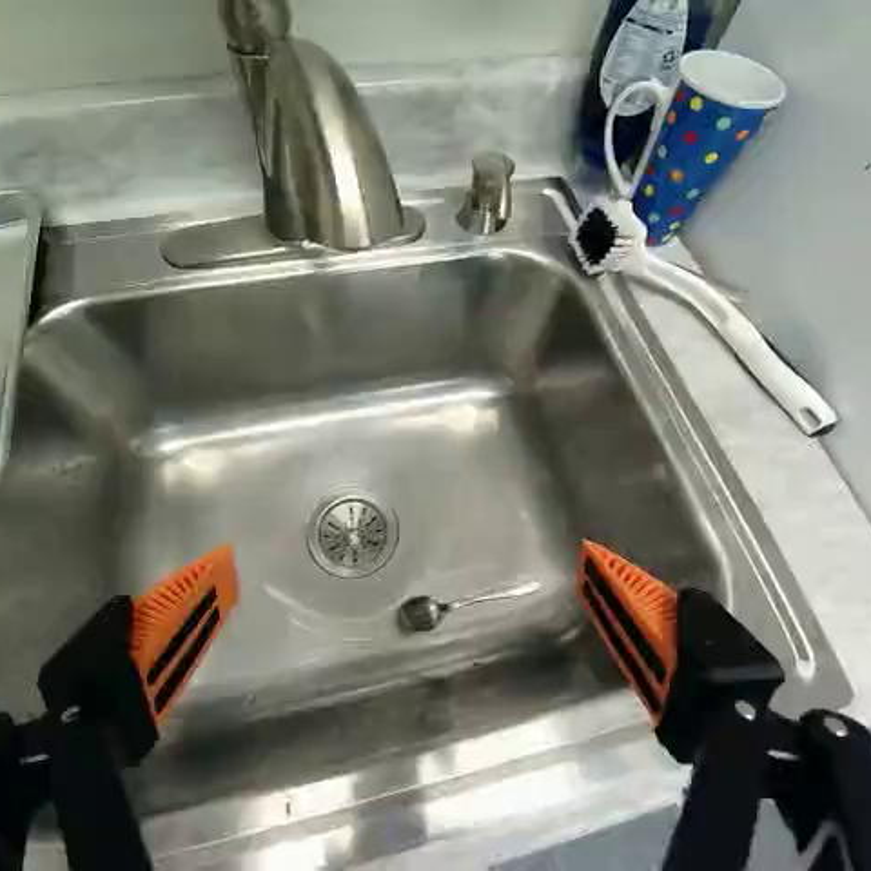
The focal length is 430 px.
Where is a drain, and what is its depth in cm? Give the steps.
Pixel: (352, 536)
Endpoints: (307, 537), (396, 537)
Size in the image = 396 − 307 = 89 px
True size ≈ 10.8 cm
Distance = focal length × true size ÷ size in the image = 430 × 10.8 ÷ 89 = 52.2 cm
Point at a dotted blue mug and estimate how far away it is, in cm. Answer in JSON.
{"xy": [694, 156], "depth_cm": 36.9}
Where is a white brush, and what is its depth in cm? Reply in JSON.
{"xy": [732, 334], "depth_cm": 39.7}
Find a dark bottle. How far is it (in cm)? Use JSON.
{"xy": [597, 102], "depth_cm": 42.7}
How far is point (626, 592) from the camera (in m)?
0.142
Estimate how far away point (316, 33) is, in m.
0.378
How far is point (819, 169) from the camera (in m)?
0.336
